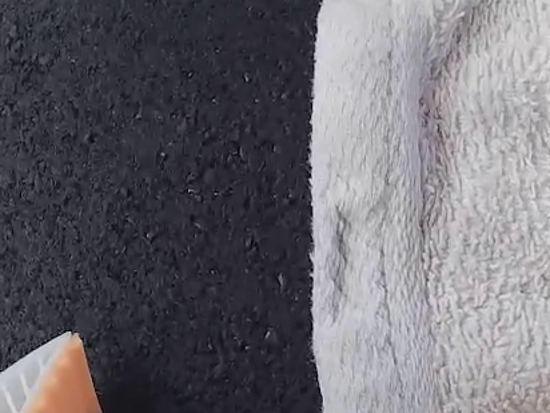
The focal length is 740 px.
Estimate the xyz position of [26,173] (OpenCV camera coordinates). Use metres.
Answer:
(-0.047, -0.007, 0.129)

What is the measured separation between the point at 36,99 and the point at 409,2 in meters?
0.072

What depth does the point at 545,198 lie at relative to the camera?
117 mm

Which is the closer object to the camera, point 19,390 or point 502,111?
point 19,390

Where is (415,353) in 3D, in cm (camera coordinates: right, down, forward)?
(2.2, 2.3, 11.2)

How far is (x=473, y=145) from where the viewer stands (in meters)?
0.120

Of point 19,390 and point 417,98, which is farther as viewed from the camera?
point 417,98

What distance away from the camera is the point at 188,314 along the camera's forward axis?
118 millimetres

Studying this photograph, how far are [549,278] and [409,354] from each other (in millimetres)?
26

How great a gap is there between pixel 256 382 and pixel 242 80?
0.052 m

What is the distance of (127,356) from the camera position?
0.385 ft

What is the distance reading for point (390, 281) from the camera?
11.5 centimetres

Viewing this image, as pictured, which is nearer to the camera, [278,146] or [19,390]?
[19,390]

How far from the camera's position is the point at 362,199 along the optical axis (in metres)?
0.118

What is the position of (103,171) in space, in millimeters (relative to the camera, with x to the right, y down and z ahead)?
(-31, -6, 127)

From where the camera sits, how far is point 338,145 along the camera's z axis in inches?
4.76

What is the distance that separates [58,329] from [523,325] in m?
0.078

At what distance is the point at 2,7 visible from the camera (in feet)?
0.463

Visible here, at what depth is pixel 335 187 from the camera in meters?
0.120

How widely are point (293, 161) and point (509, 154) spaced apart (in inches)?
1.44

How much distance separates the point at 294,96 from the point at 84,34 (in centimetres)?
4.5
